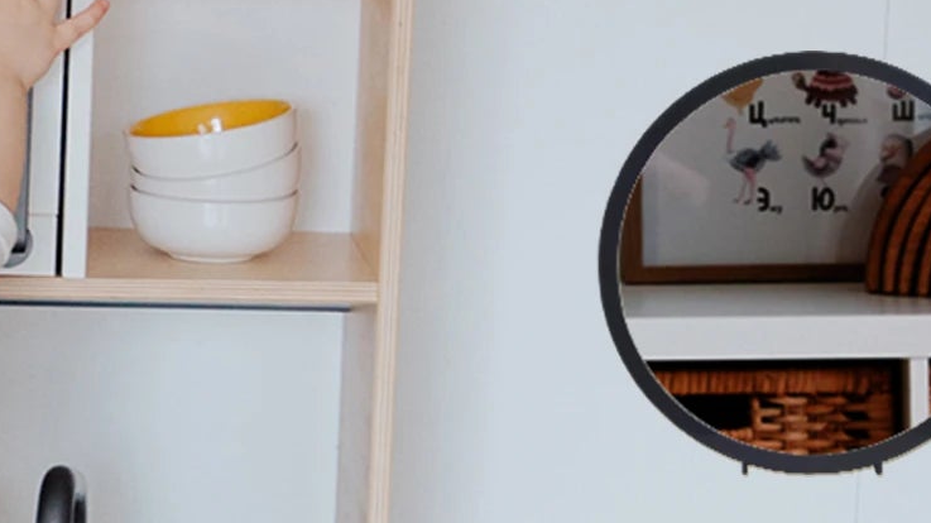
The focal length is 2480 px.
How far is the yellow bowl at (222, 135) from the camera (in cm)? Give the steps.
Endpoints: (129, 152), (296, 127)
True size ≈ 14.0 cm
Size in pixels = √((296 - 129)² + (152 - 127)²) = 169 px
Distance from the camera = focal length · true size / size in pixels = 2480 · 14.0 / 169 = 205.4 cm
